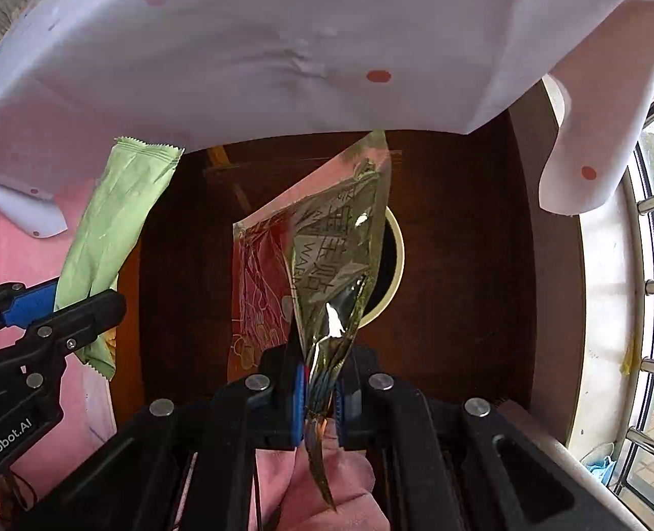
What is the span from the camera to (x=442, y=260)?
0.75m

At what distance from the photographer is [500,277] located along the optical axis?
28.29 inches

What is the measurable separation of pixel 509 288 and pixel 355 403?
0.78 metres

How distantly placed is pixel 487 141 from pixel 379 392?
88.6cm

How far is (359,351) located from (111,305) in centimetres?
12.4

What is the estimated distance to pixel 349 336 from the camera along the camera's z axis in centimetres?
9.4

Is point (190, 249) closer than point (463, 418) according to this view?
No

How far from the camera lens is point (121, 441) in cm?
5.4

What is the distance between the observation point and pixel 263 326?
13.5 cm

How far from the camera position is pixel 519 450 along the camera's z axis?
2.13 inches

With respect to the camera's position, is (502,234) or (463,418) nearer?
(463,418)

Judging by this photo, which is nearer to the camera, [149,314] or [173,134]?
[173,134]

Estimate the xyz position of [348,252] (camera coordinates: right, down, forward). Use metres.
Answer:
(0.007, -0.004, 0.101)

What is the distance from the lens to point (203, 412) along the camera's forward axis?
0.07 meters

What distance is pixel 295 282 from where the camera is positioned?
4.18 inches

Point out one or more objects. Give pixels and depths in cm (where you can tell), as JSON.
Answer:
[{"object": "dark wooden floor", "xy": [455, 247], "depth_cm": 74.6}, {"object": "round bin", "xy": [393, 268]}]

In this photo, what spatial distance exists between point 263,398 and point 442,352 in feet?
2.41

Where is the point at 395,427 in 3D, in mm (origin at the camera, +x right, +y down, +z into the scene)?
(16, 38, 65)
